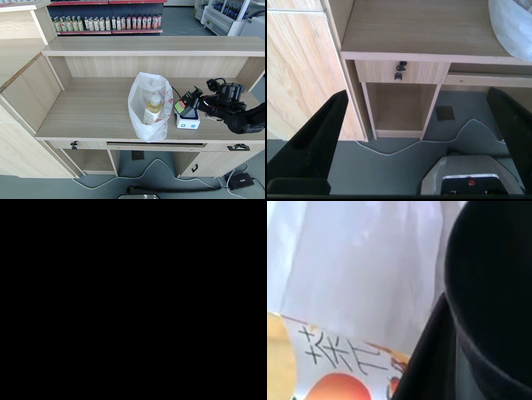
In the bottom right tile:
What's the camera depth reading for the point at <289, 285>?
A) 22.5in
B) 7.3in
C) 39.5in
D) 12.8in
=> D
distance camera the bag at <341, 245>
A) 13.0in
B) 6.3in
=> A
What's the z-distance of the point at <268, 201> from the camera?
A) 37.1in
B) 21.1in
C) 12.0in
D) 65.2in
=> C
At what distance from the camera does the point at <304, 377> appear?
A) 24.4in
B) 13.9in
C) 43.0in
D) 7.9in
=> D
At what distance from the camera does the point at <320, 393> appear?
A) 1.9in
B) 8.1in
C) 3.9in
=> B
